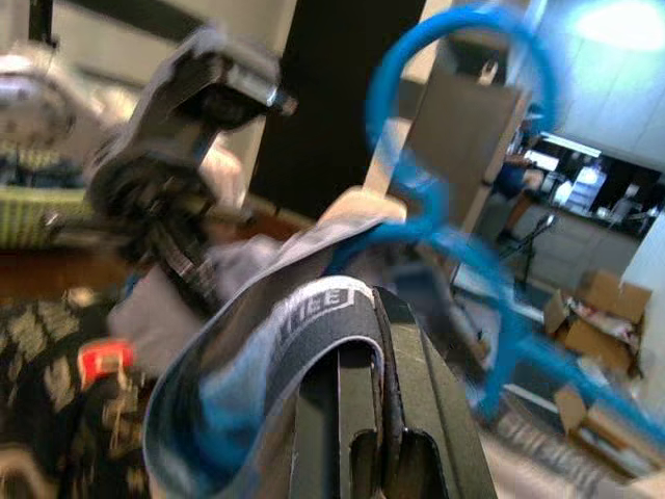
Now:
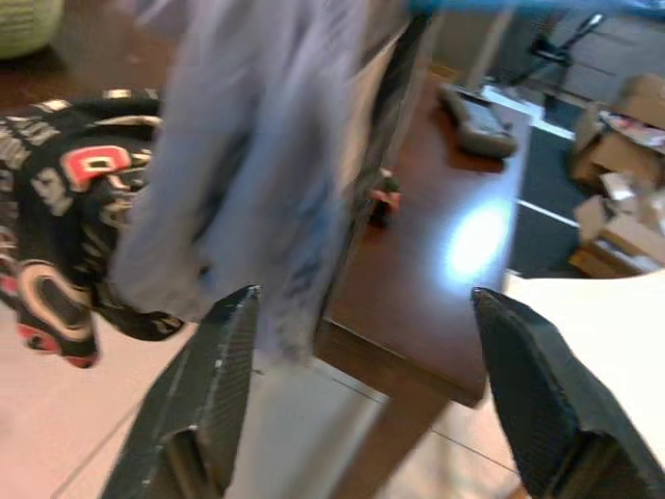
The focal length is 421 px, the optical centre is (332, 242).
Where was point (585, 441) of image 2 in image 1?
on the gripper
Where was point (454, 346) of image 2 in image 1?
out of view
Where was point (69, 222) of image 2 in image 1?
[67, 416]
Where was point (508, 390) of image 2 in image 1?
on the gripper
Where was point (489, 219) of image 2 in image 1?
hidden
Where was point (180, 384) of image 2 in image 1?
on the gripper
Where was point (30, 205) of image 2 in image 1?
[34, 398]
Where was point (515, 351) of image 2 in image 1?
on the gripper
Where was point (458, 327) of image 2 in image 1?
out of view
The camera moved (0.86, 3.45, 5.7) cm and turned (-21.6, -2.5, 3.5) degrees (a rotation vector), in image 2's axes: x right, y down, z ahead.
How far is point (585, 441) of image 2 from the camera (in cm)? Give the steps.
Match in image 1: it moves with the camera, so can't triangulate
Depth by eye ≈ 6.8 cm
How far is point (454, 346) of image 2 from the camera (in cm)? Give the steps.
Match in image 1: out of view, so can't triangulate
Depth by eye ≈ 32.0 cm
